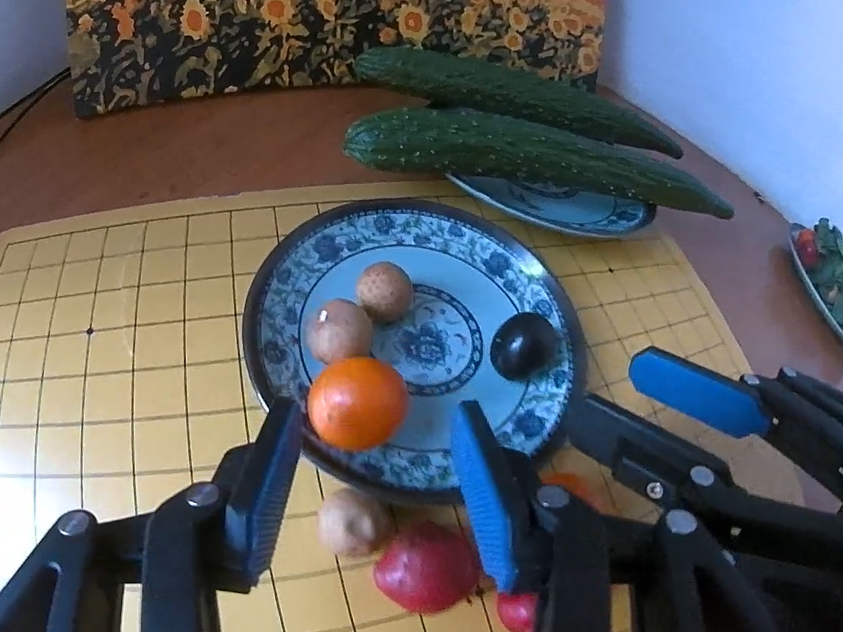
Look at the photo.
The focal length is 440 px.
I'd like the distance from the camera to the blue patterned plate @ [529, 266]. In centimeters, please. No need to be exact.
Around 21 cm.
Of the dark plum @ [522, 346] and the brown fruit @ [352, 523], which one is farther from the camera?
The dark plum.
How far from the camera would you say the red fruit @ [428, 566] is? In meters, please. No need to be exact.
Around 0.11 m.
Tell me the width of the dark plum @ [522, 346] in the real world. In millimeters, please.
Around 30 mm.
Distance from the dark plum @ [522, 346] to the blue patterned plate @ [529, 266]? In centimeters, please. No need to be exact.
Around 6 cm.
